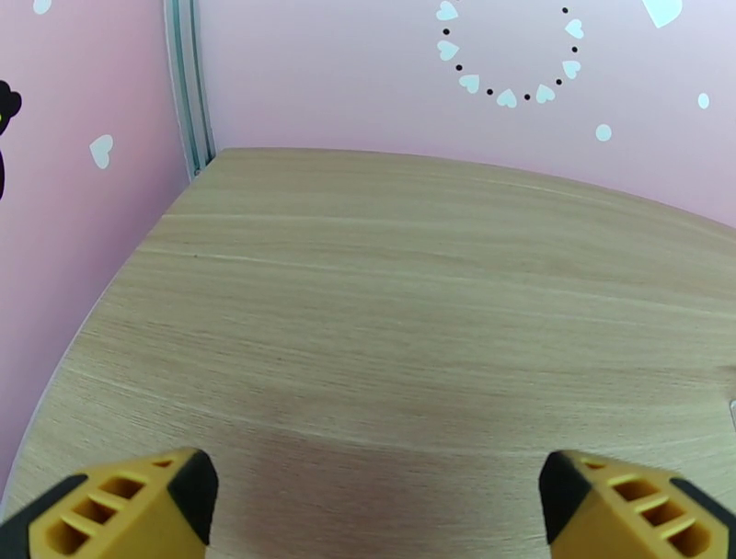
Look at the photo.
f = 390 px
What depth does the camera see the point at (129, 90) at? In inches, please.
~12.2 in

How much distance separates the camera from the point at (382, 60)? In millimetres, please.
~366 mm

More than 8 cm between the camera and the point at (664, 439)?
Yes

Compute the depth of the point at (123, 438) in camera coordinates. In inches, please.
~7.0 in

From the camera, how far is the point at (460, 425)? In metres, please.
~0.197 m

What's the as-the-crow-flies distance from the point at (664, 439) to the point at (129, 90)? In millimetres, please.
~561 mm

